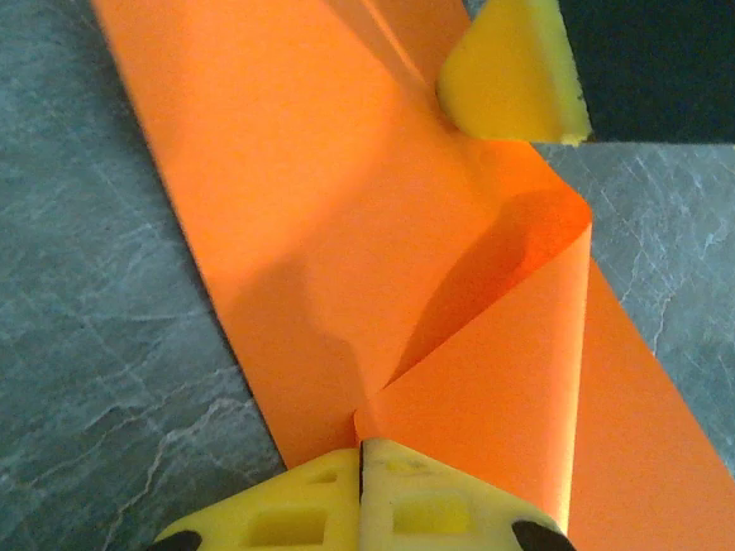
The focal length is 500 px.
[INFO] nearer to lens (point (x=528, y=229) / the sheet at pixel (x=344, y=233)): The sheet at pixel (x=344, y=233).
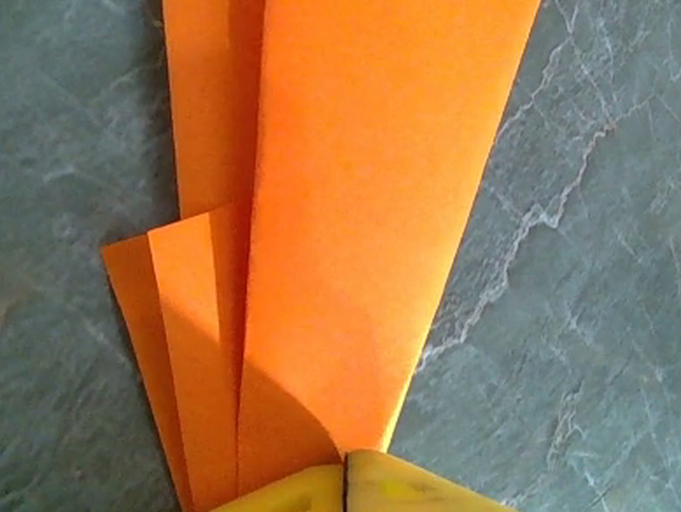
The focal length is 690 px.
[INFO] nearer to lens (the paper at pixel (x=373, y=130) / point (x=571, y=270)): The paper at pixel (x=373, y=130).
